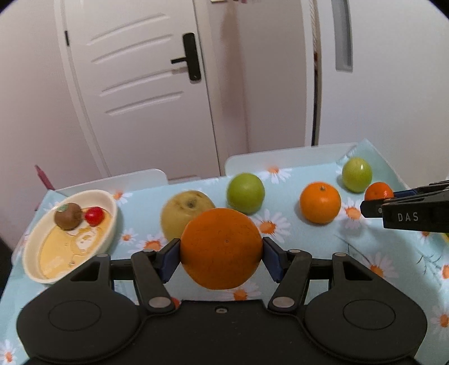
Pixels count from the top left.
The real-world distance between the yellow pear at pixel (186,205) and the brown kiwi at pixel (67,214) is approximately 224 millimeters.
The brown kiwi sits 279 millimeters from the camera.
The breadth of the large orange at pixel (222,242) is about 52 millimeters.
Looking at the yellow pear and the large orange at pixel (222,242), what sits nearer the lens is the large orange.
